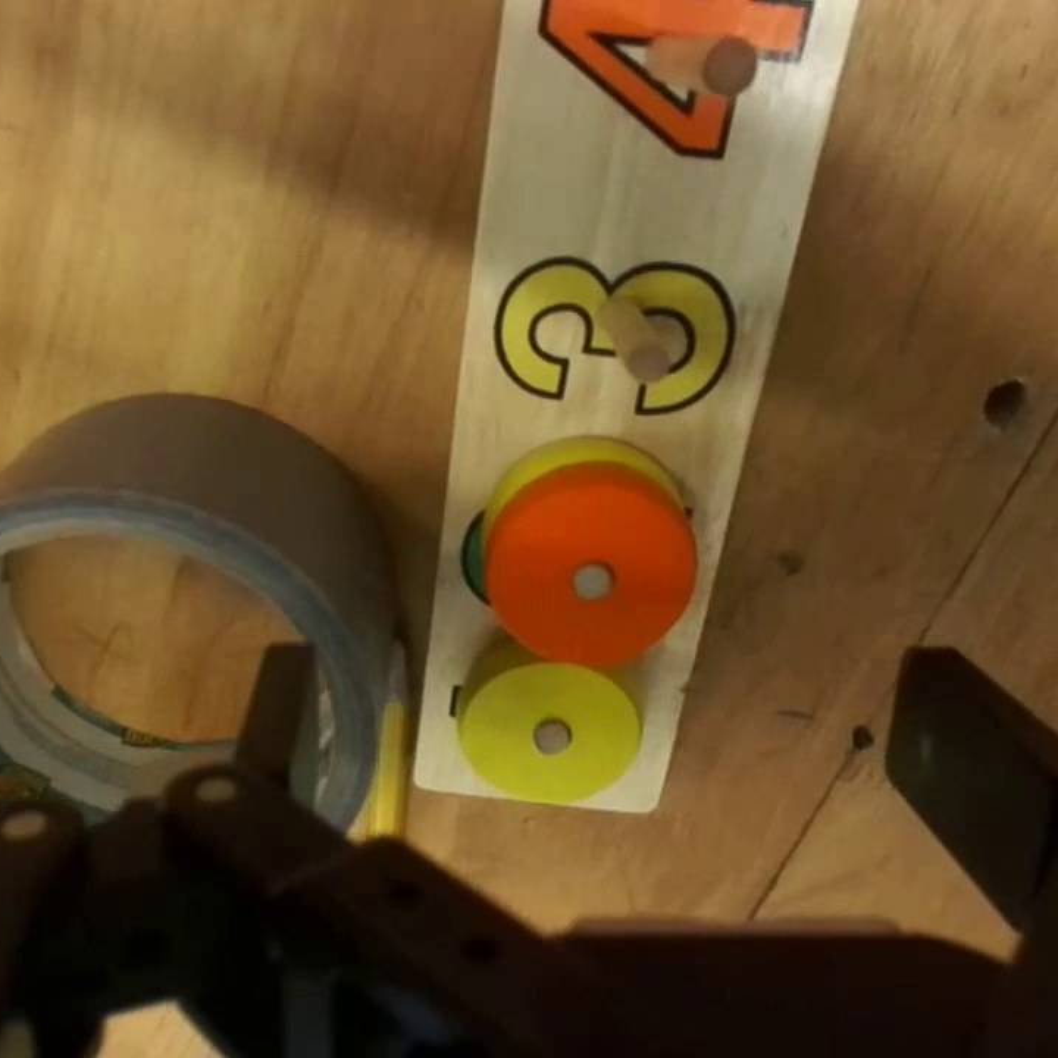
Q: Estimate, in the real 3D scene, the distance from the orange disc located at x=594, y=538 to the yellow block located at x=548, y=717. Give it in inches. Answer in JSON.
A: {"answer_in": 1.8}
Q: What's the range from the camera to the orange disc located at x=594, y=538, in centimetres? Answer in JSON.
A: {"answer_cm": 18.3}
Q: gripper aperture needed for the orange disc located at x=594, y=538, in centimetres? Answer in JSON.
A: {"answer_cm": 3.6}
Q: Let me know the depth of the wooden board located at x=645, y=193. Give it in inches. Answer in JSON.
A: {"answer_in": 7.4}
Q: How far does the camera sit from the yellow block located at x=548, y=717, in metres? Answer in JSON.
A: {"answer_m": 0.211}
